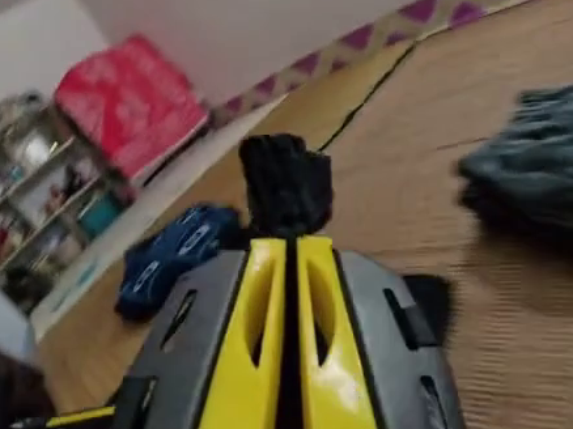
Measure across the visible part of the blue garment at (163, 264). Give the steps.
Physical size ≈ 34.0 cm
Opposite edges: (116, 303), (232, 208)
Apparent size = √((232 - 116)² + (303 - 208)²) = 150 px
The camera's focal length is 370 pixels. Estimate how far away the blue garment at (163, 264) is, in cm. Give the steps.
Depth = focal length · physical size / apparent size = 370 · 34.0 / 150 = 83.9 cm
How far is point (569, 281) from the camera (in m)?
0.301
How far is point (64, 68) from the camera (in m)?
2.554
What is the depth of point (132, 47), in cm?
253.5
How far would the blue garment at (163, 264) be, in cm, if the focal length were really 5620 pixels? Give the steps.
Depth = focal length · physical size / apparent size = 5620 · 34.0 / 150 = 1273.9 cm
